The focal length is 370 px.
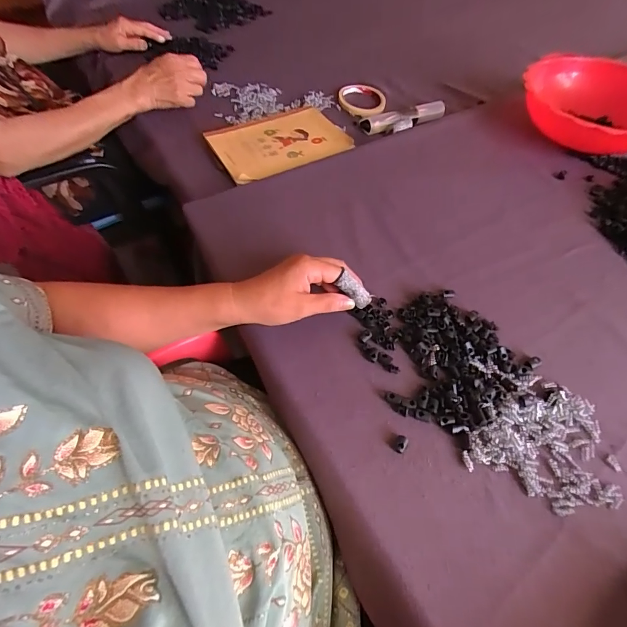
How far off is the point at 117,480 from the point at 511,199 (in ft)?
1.98

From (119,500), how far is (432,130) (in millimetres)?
702

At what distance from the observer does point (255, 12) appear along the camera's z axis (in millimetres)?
966

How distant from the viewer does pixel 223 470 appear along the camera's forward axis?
11.07 inches

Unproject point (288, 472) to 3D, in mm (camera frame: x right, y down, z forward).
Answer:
(-22, 143, 337)

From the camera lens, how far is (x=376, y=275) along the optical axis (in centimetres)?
47.3

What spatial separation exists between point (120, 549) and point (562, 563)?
33.9cm

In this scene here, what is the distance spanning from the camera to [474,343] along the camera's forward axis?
0.41 m

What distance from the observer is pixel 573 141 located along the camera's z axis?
619mm

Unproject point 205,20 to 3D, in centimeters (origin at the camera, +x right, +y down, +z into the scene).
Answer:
(-26.3, -71.4, 91.1)

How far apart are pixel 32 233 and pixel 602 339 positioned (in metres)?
0.88

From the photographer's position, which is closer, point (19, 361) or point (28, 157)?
point (19, 361)

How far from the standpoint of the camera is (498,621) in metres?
0.29

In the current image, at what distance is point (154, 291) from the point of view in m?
0.40

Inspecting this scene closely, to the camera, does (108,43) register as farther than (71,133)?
Yes

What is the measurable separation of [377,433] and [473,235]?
31.8 centimetres

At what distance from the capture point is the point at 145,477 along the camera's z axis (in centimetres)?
20.0

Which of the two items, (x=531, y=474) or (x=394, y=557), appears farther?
(x=531, y=474)

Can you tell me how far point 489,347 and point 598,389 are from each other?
4.79 inches

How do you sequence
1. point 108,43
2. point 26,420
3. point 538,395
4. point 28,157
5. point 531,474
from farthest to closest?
point 108,43, point 28,157, point 538,395, point 531,474, point 26,420

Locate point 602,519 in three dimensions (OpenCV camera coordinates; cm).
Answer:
(25.4, 18.1, 32.9)

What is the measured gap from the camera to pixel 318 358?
1.310 feet

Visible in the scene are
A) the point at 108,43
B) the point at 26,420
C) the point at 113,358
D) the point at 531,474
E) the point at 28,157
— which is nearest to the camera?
the point at 26,420
